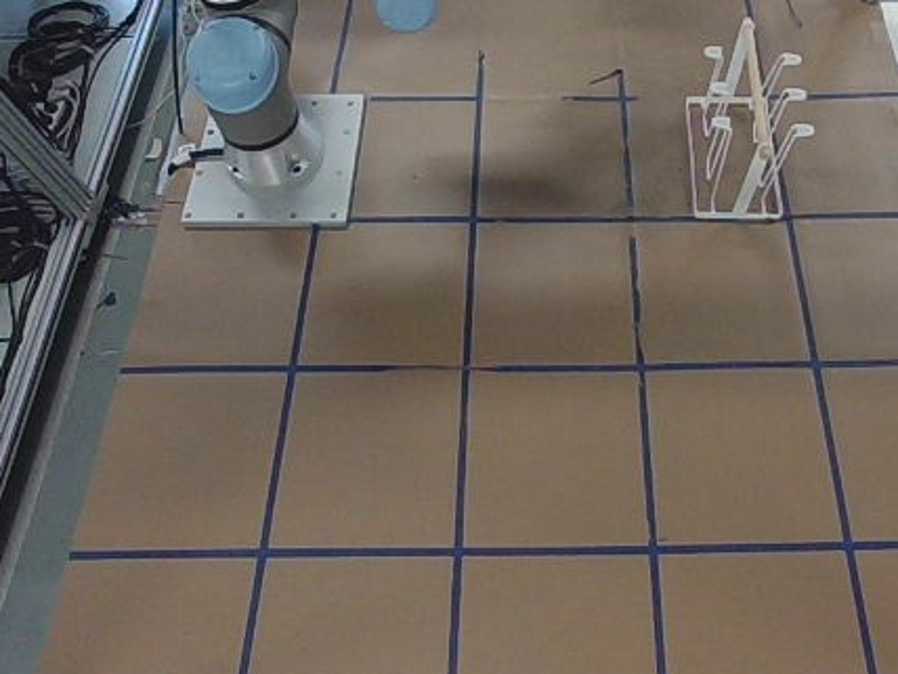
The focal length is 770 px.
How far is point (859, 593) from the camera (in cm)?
91.3
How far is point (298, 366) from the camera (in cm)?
106.1
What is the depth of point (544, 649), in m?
0.887
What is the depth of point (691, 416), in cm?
102.1
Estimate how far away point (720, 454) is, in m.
0.999
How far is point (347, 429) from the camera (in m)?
1.021
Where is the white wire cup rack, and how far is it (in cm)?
(747, 169), 107.3 cm
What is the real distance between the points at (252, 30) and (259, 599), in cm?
72.1
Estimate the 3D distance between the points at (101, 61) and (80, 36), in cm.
12.4
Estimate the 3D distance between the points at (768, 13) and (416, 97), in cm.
64.5
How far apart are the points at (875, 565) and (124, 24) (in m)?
2.383
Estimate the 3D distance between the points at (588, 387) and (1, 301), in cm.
158.0
